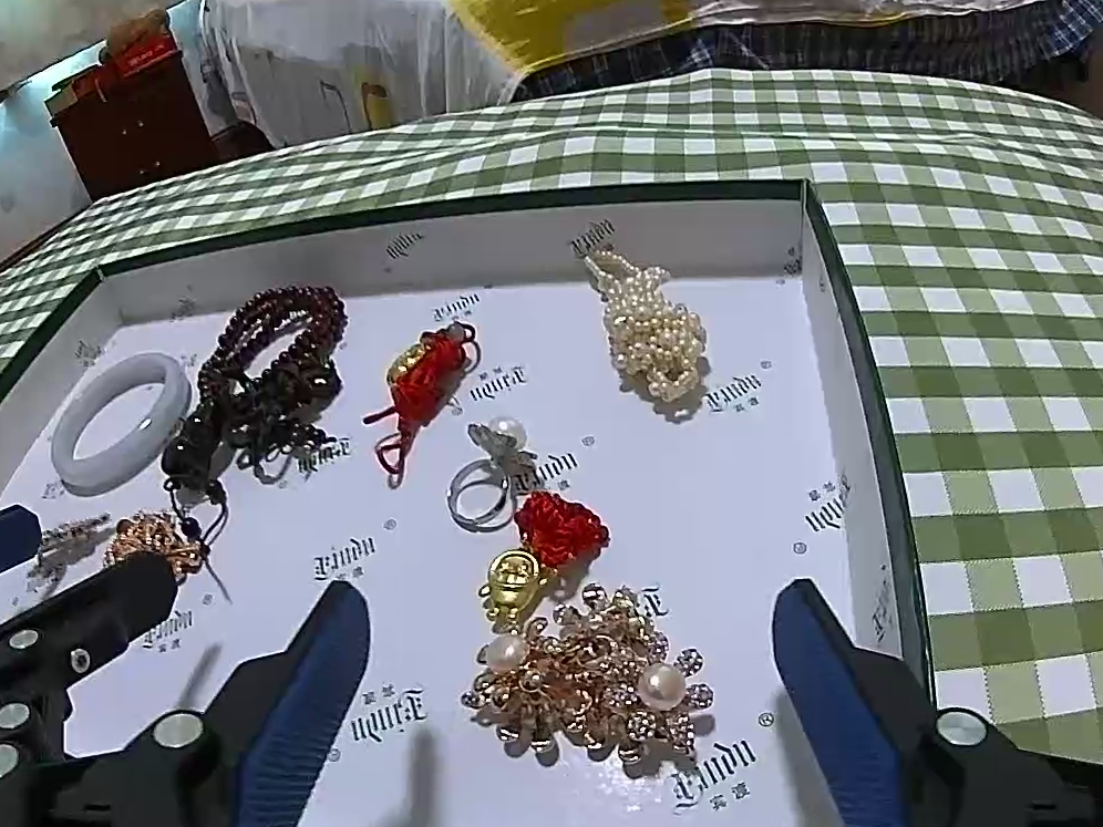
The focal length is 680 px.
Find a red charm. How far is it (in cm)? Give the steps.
Position in the image: (563, 531)
Endpoints: (522, 540), (590, 510)
Span in the image = sqrt((590 - 522)^2 + (540 - 510)^2) = 74 px
Real span ≈ 1.8 cm
Depth = focal length * real span / span in the image = 680 * 1.8 / 74 = 16.5 cm
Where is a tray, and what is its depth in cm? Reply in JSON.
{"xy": [735, 496], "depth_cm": 17.0}
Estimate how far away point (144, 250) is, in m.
0.368
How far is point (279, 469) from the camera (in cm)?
20.3
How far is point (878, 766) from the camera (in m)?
0.071
